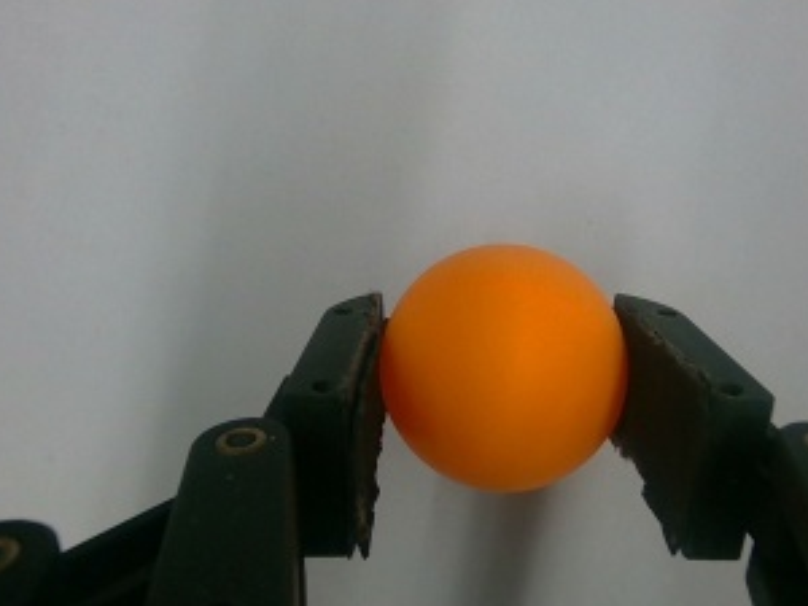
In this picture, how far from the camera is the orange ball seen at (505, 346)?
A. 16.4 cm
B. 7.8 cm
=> B
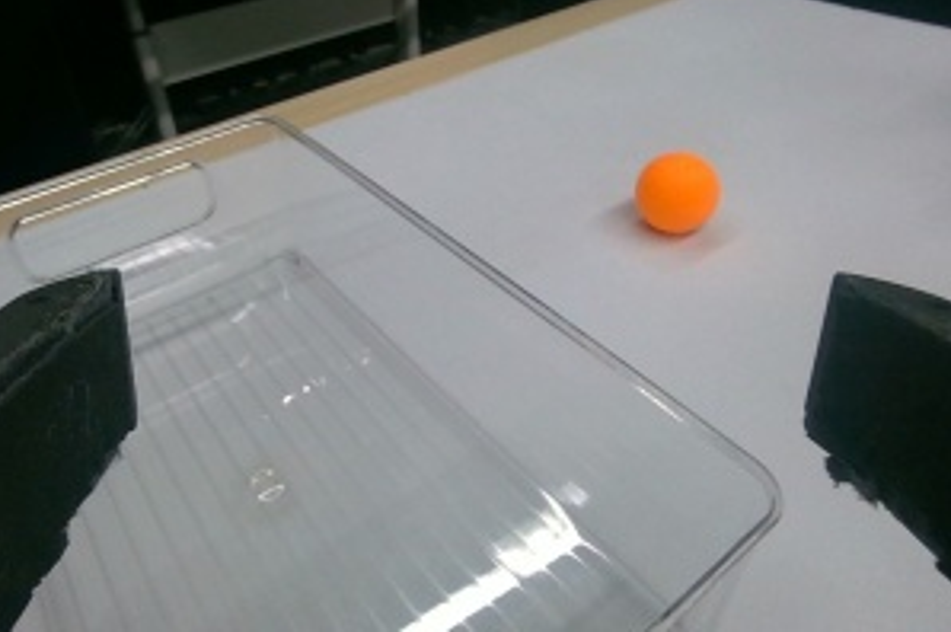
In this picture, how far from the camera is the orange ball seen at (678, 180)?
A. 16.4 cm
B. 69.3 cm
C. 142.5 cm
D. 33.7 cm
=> D
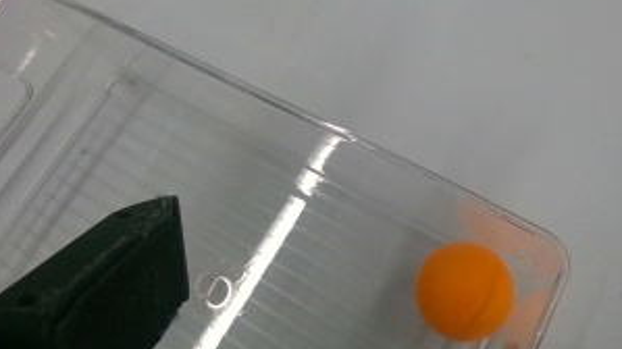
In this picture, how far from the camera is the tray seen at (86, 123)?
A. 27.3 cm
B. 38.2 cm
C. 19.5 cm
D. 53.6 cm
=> A
